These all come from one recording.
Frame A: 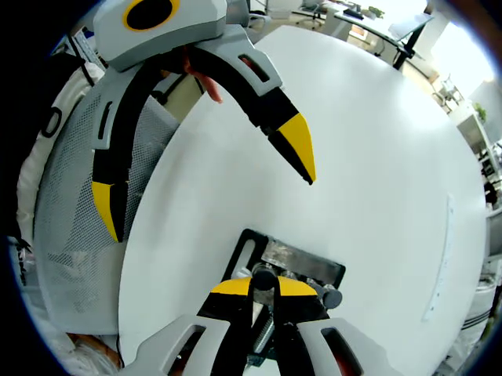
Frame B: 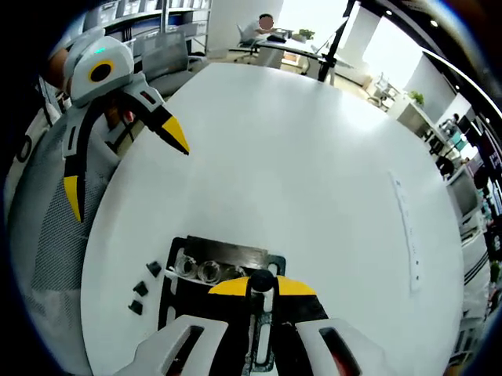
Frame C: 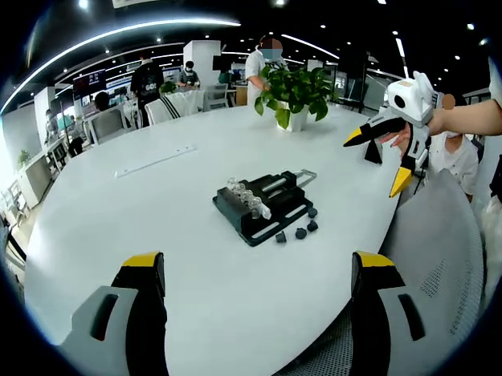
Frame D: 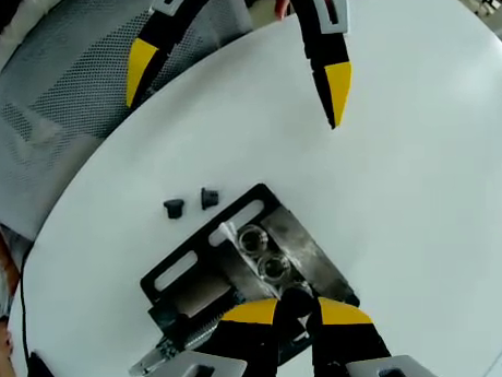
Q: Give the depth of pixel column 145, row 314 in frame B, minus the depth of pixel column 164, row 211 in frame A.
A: -71 millimetres
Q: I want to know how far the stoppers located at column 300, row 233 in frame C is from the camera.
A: About 256 millimetres
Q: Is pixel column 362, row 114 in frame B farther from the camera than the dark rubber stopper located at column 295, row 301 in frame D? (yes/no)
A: Yes
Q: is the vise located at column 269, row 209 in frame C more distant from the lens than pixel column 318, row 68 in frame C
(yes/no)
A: No
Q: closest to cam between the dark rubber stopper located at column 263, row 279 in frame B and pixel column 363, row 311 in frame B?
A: The dark rubber stopper located at column 263, row 279 in frame B
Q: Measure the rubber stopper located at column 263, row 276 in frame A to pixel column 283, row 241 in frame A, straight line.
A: About 80 millimetres
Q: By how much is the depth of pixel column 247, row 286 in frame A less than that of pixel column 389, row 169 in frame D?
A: 106 millimetres
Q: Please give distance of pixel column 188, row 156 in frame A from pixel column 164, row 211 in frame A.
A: About 84 millimetres
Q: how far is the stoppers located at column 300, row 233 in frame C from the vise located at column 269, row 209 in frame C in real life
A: About 64 millimetres
